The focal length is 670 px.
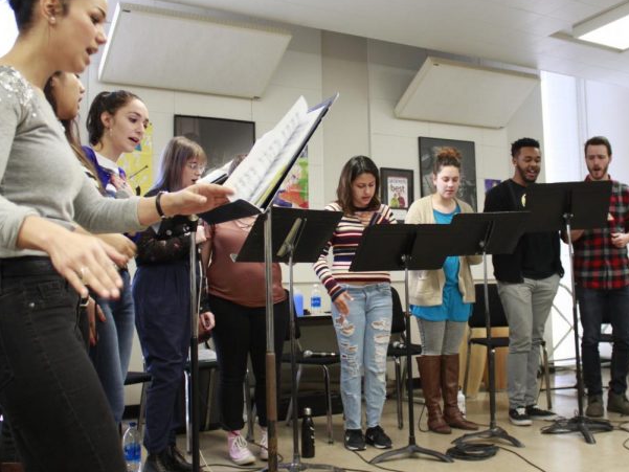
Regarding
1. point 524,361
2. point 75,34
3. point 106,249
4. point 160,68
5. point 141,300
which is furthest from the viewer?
point 160,68

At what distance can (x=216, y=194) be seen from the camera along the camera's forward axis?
1397mm

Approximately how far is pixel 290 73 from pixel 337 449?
336cm

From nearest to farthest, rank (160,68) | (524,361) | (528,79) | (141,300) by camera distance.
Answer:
(141,300) < (524,361) < (160,68) < (528,79)

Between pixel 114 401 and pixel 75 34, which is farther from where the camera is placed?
pixel 114 401

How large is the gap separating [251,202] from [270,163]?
12 cm

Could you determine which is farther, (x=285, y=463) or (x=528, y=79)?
(x=528, y=79)

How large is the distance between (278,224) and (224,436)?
7.00ft

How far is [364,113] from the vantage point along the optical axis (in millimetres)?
6210

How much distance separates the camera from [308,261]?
10.4ft

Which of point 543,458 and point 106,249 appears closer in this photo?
point 106,249

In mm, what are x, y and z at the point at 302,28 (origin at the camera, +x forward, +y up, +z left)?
(5984, 1856, 101)

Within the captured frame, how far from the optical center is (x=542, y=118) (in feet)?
23.8

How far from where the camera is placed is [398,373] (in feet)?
14.0

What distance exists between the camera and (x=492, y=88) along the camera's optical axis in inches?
252

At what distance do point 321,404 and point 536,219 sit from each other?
6.41 feet

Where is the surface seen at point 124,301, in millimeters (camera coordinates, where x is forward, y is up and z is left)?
(2742, -260, 751)

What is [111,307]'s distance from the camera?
2687 mm

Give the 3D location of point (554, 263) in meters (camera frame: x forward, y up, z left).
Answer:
(4.22, -0.18, -1.54)

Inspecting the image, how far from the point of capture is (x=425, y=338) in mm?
4029

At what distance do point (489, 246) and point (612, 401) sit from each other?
175cm

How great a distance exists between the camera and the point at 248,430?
4427mm

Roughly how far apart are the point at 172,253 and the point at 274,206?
58cm
